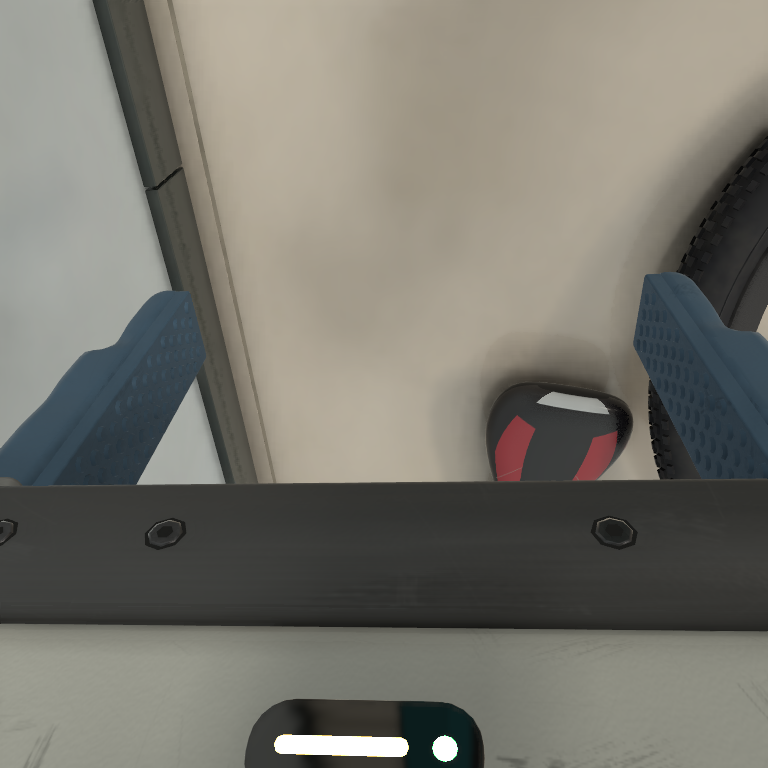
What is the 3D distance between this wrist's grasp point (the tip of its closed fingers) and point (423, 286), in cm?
37.2

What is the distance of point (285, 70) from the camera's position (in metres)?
0.444

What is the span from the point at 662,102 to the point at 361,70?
208 mm

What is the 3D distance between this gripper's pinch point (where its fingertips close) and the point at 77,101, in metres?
0.301

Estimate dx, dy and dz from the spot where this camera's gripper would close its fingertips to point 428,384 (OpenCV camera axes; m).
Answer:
(0.033, 0.017, 0.419)

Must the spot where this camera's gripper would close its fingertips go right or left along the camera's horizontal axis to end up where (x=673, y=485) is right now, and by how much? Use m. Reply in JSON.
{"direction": "right", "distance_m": 0.027}

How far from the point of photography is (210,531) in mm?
74

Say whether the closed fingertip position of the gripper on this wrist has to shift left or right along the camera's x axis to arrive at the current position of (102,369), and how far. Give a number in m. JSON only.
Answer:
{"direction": "left", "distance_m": 0.064}

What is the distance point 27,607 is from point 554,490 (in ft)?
0.193

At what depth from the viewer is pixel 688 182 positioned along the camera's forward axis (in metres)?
0.469

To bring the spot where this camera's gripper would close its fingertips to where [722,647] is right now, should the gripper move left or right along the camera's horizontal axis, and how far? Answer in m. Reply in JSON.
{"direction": "right", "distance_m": 0.023}

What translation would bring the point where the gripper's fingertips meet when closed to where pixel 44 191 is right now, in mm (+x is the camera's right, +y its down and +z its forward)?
(-180, -81, 164)

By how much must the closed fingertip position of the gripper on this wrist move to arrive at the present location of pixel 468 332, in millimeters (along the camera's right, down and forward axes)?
(65, -27, 387)

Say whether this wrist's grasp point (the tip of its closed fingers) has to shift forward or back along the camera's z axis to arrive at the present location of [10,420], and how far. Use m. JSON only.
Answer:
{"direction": "forward", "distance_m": 0.135}

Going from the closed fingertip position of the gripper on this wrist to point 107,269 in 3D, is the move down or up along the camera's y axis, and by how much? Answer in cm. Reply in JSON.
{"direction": "up", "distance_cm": 5.2}

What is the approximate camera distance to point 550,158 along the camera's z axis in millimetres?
466

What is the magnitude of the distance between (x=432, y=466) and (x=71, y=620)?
578 mm

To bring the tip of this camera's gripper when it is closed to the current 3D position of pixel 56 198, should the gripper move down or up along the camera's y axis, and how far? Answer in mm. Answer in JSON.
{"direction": "up", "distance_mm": 81}

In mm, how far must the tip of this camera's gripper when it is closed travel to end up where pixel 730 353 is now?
73

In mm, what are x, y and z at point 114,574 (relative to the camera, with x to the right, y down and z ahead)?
(-29, 21, 70)
